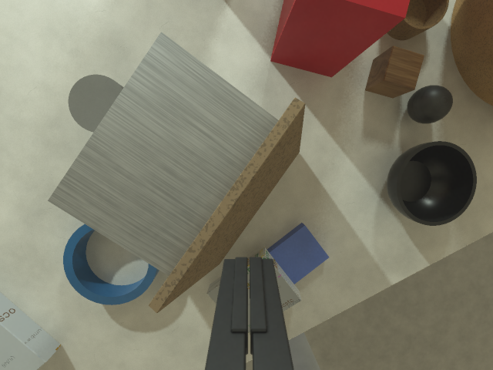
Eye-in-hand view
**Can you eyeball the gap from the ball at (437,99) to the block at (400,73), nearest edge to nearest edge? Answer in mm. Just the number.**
11

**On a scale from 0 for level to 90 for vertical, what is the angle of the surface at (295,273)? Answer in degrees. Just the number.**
0

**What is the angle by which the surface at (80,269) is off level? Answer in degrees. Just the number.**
90

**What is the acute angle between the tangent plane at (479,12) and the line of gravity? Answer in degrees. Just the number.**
13

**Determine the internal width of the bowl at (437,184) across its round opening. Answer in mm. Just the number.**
81

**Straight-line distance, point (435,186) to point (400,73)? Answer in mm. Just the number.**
140

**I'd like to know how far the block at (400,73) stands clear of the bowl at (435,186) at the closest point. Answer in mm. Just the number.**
56

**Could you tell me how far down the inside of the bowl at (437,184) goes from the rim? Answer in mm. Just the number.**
35

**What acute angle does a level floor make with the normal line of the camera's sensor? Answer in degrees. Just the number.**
83

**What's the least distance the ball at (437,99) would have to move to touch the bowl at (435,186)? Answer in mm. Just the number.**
22

